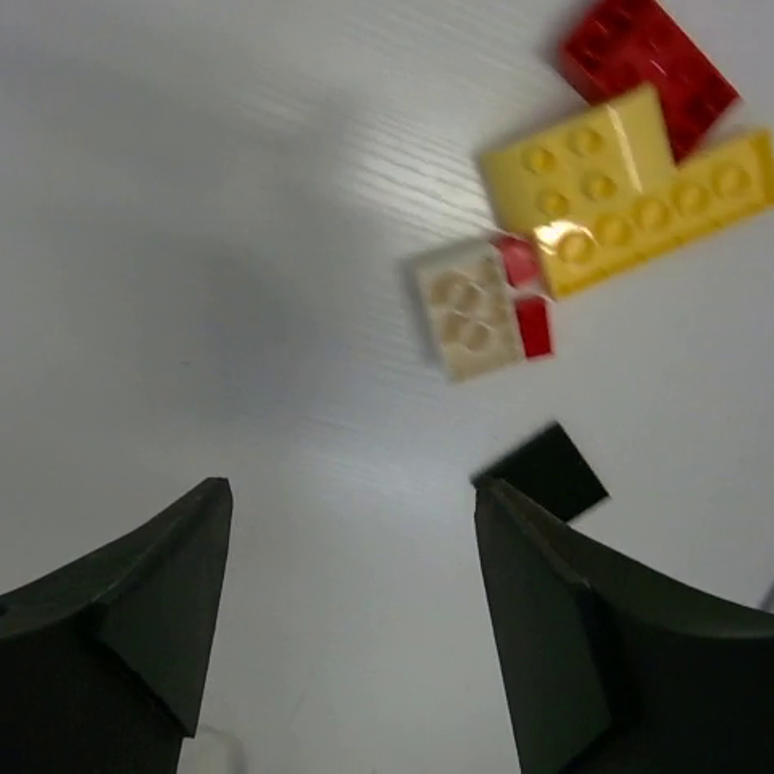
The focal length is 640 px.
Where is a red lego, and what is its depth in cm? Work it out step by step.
Pixel: (532, 310)
Opposite edges: (530, 297), (540, 356)
Span in the image = sqrt((540 - 530)^2 + (356 - 297)^2) = 60 px
Actual span: about 2.5 cm
Depth = focal length * actual span / span in the image = 640 * 2.5 / 60 = 26.7 cm
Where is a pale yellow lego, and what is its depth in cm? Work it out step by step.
Pixel: (582, 168)
Opposite edges: (563, 123), (599, 208)
Span in the image = sqrt((599 - 563)^2 + (208 - 123)^2) = 92 px
Actual span: about 3.1 cm
Depth = focal length * actual span / span in the image = 640 * 3.1 / 92 = 21.6 cm
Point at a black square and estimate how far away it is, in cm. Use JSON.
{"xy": [547, 468], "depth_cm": 28.8}
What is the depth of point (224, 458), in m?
0.28
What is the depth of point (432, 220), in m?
0.25
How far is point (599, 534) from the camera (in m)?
0.31
